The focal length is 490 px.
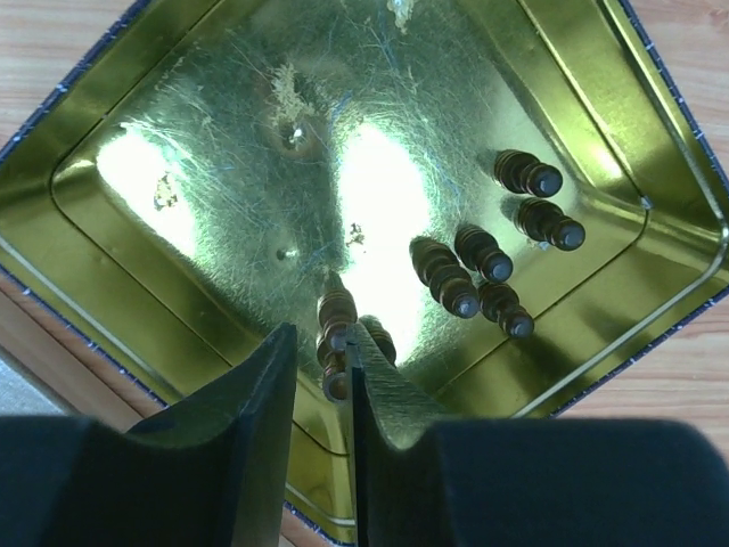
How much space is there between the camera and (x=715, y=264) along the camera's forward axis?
163mm

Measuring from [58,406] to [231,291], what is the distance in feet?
0.25

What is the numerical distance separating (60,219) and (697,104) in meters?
0.24

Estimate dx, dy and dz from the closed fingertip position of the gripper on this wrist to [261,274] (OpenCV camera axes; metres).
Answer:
(-0.027, -0.018, 0.040)

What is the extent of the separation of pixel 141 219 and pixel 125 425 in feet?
0.28

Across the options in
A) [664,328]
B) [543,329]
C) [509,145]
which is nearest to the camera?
[664,328]

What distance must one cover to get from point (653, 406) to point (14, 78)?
11.75 inches

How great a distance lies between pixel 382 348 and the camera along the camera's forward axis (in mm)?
197

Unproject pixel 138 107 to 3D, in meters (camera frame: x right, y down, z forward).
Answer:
(-0.077, -0.057, 0.163)

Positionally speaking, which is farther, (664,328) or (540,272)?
(540,272)

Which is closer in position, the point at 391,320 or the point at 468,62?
the point at 468,62

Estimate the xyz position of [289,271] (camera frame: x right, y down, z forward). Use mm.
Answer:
(-29, -1, 190)

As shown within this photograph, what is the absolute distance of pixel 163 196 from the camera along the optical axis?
17.4 centimetres

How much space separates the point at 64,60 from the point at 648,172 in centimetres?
20.8

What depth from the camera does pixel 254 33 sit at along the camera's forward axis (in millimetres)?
161

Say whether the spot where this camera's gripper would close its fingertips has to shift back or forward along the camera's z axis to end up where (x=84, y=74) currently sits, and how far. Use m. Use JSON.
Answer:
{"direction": "back", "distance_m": 0.031}

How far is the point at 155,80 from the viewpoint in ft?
0.53

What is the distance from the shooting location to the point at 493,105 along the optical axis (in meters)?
0.18

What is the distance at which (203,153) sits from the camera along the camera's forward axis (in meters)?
0.17

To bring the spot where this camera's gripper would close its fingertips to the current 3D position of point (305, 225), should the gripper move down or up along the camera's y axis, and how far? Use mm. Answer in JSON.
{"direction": "up", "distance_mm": 37}

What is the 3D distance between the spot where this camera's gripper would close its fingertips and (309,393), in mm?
71

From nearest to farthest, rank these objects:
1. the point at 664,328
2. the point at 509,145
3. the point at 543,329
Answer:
1. the point at 664,328
2. the point at 509,145
3. the point at 543,329

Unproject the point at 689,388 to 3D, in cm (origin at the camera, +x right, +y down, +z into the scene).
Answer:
(15.3, 5.4, 23.8)

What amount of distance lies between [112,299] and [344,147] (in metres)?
0.10

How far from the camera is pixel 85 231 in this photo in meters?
0.17

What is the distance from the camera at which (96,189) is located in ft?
0.56

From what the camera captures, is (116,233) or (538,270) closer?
(116,233)
